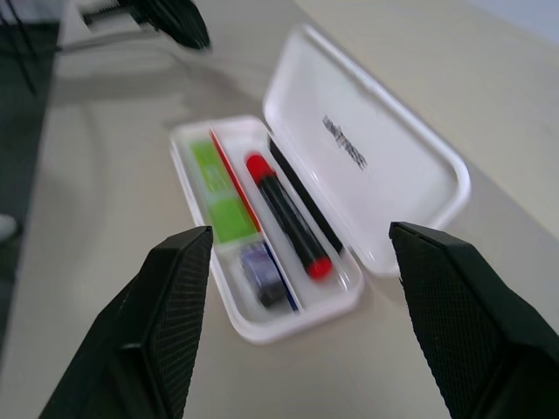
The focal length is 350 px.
Tell me the distance between the camera and the lid located at (371, 165). [centimetres] Answer: Approximately 24.6 cm.
Not the length, the width: how wide is the green highlighter? [centimetres] Answer: Approximately 2.7 cm.
Tell me how far it is between the green highlighter located at (231, 223) and the lid located at (371, 165). [centimetres] Answer: Approximately 11.0 cm.
Depth to the green highlighter, please. [centimetres] Answer: Approximately 25.9 cm.
